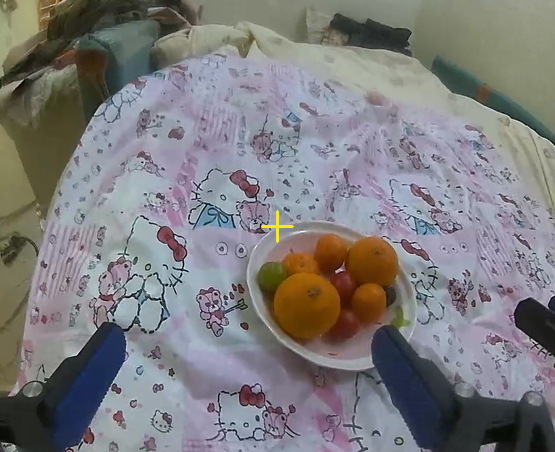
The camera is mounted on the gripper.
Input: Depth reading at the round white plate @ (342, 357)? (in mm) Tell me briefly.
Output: Close to 261 millimeters.
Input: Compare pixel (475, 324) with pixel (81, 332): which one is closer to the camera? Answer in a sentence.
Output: Pixel (81, 332) is closer.
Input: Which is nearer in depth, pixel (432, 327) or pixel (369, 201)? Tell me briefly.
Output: Should be pixel (432, 327).
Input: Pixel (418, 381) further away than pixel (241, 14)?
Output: no
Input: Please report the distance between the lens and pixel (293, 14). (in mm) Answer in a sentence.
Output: Its depth is about 1328 millimeters.
